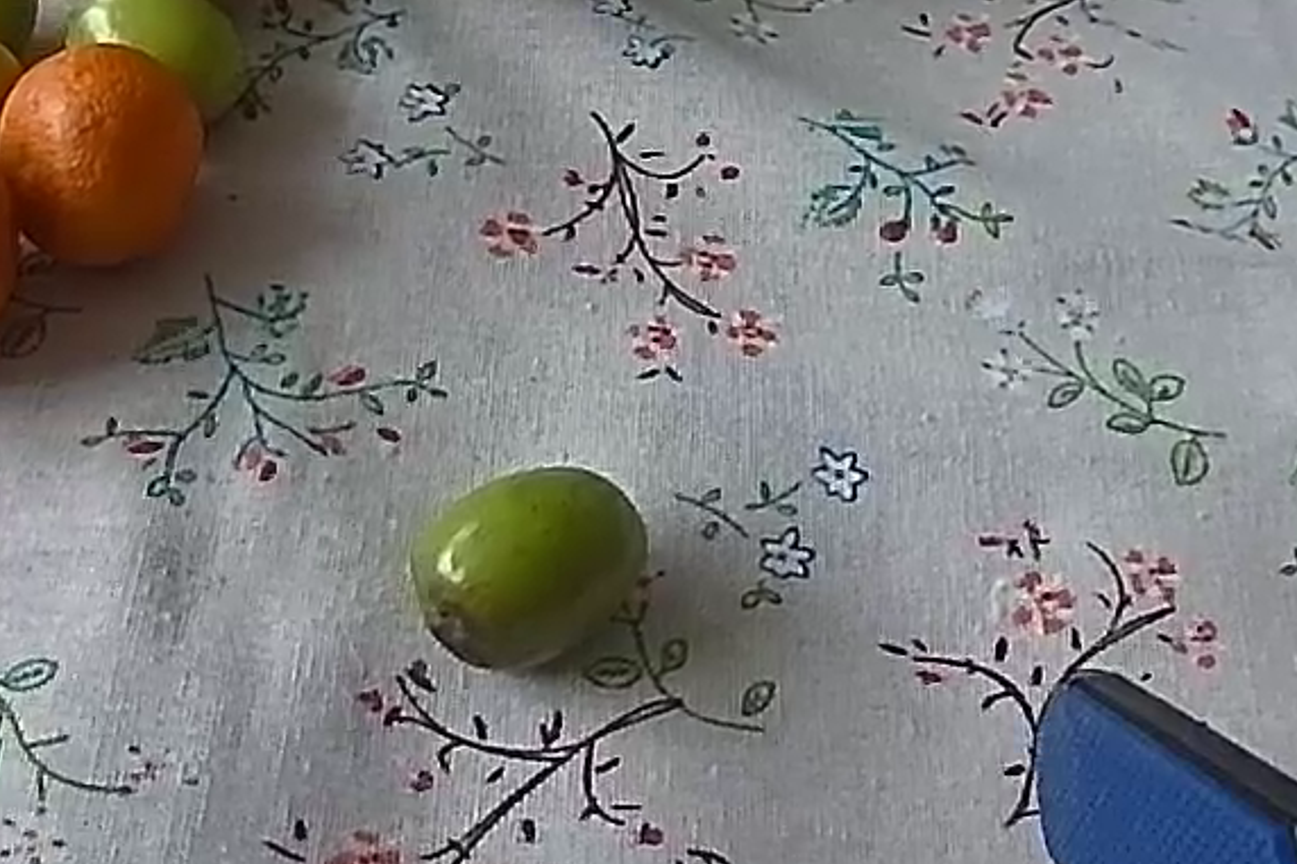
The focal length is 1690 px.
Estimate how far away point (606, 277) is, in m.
0.288
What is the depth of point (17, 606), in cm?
24.0
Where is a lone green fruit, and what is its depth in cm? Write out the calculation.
Location: (531, 568)
Endpoints: (429, 627), (633, 505)
Size in the image = sqrt((633 - 429)^2 + (627 - 505)^2) = 238 px
True size ≈ 3.3 cm
Distance = focal length * true size / size in the image = 1690 * 3.3 / 238 = 23.4 cm
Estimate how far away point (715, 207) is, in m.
0.302
